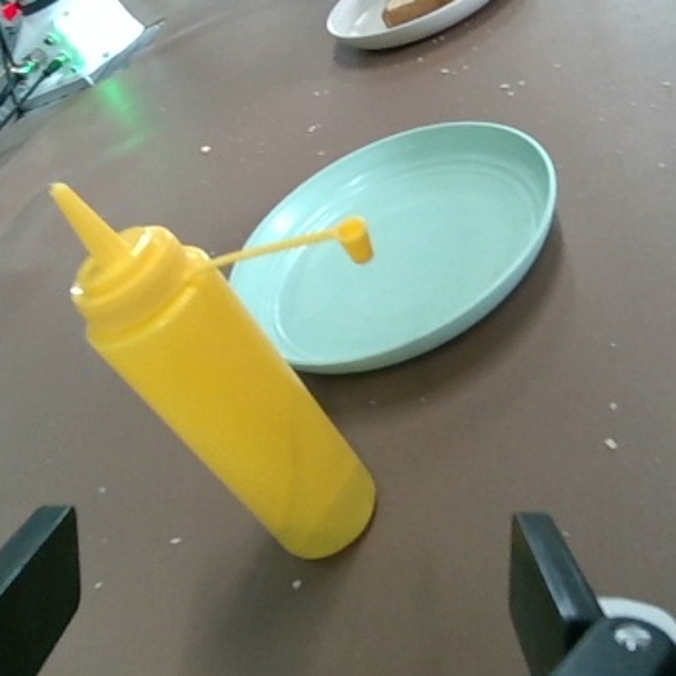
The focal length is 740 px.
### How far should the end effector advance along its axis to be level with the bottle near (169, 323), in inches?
2.7 inches

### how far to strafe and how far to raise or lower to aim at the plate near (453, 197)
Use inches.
3.0 inches to the right / 2.5 inches up

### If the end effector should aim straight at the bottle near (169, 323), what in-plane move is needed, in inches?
1.7 inches to the left / 1.3 inches up

